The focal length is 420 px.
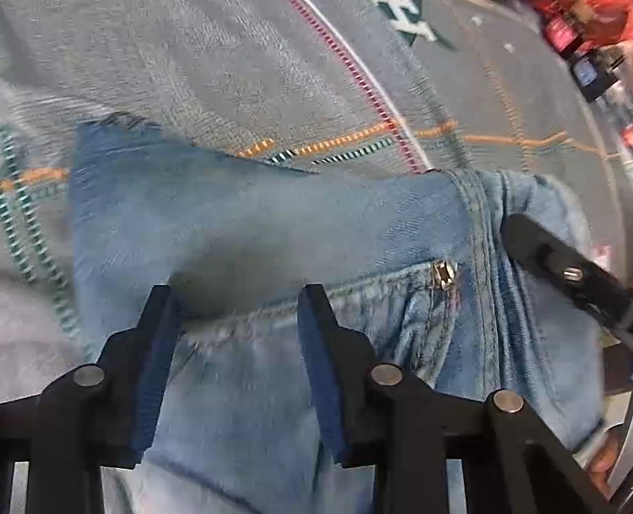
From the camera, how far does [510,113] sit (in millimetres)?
341

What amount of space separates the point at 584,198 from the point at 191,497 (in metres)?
0.429

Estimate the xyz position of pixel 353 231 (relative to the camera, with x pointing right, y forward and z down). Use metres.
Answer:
(0.015, 0.172, -0.010)

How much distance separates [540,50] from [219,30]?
45.1cm

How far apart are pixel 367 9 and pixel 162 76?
192 mm

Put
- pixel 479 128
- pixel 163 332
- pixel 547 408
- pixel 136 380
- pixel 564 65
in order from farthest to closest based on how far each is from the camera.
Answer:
pixel 564 65, pixel 479 128, pixel 547 408, pixel 163 332, pixel 136 380

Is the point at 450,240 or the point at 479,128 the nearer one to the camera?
the point at 450,240

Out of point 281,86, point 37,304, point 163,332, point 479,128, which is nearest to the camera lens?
point 163,332

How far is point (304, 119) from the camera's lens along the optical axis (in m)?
0.227

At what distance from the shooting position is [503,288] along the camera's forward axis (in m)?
0.195

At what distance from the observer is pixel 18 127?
14.9 cm

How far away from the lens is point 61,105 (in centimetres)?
16.2

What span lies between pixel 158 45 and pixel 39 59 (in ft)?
0.225

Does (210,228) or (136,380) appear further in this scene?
(210,228)

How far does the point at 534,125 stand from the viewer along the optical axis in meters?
0.358

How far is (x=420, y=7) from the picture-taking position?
1.108 feet

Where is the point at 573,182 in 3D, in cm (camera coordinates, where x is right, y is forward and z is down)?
(26.9, 36.5, -6.3)

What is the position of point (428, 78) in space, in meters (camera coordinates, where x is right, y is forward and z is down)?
(0.092, 0.296, -0.134)

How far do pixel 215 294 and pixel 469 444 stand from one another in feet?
0.331

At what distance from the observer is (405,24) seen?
31.2 cm

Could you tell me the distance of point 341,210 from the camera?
17.0 cm

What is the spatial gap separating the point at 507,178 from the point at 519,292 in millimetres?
61

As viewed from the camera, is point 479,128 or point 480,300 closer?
point 480,300
